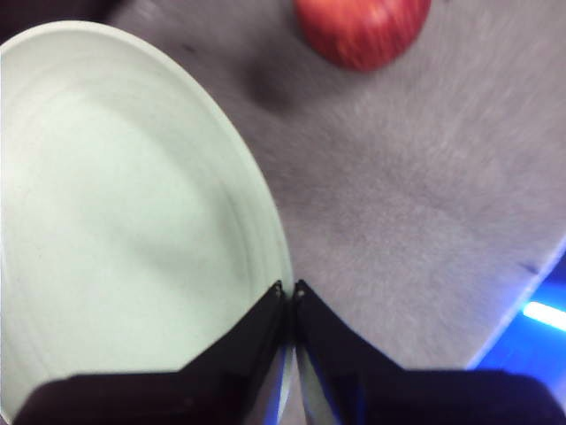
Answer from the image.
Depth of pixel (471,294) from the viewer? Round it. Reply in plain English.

The estimated depth of pixel (471,294) from the camera is 23 centimeters.

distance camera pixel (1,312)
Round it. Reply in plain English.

Pixel (1,312) has a depth from the camera of 20 centimeters.

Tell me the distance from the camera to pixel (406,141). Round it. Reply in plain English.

The camera's distance to pixel (406,141) comes out to 24 centimeters.

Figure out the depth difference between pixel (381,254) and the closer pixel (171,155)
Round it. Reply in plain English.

Behind pixel (171,155), at a greater camera distance, sits pixel (381,254), by 9 centimeters.

